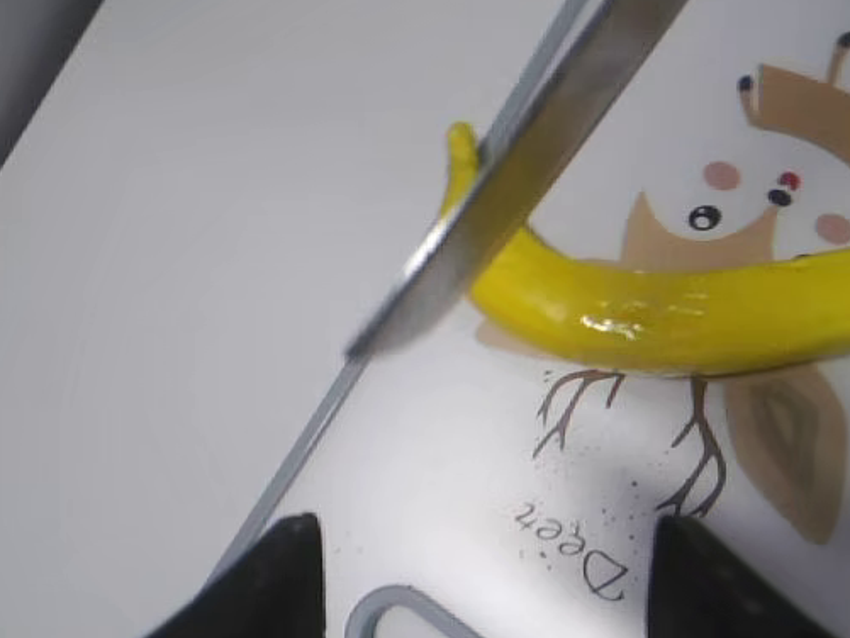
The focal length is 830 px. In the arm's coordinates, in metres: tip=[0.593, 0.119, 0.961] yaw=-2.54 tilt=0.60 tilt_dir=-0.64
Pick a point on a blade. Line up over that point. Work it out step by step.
Blade: at (516, 163)
Where the gripper would land: (590, 552)
Error right in the image ~ -0.024 m
Error up in the image ~ 0.146 m
Image right, in the arm's axes = (cos(yaw), sin(yaw)) = (cos(-2.54), sin(-2.54)) = (-0.824, -0.566)
Image up, in the arm's axes = (-sin(yaw), cos(yaw)) = (0.566, -0.824)
Move = error right * image right + error up * image up = -0.024 * (-0.824, -0.566) + 0.146 * (0.566, -0.824) = (0.102, -0.107) m
New position = tip + move = (0.593, 0.119) + (0.102, -0.107) = (0.695, 0.012) m
Distance to move = sqrt(0.102**2 + (-0.107)**2) = 0.148 m
Lined up before the move (within 0.02 m)? 0.148 >= 0.02, so no
